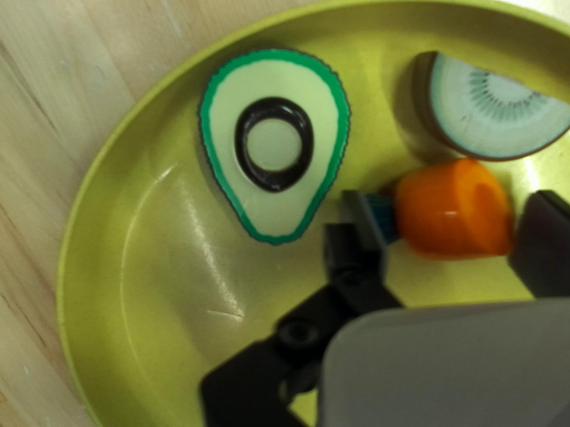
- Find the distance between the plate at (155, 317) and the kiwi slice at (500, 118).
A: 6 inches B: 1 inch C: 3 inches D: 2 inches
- A
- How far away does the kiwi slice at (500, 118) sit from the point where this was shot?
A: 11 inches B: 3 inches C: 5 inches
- C
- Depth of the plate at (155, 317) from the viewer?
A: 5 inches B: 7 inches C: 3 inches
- B
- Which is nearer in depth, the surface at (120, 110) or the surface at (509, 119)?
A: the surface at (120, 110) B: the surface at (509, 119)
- B
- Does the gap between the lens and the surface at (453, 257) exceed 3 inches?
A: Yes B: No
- A
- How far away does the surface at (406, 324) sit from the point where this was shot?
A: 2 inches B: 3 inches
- B
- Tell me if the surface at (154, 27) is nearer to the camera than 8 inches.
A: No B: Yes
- B
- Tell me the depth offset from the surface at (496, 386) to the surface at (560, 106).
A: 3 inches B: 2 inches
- A
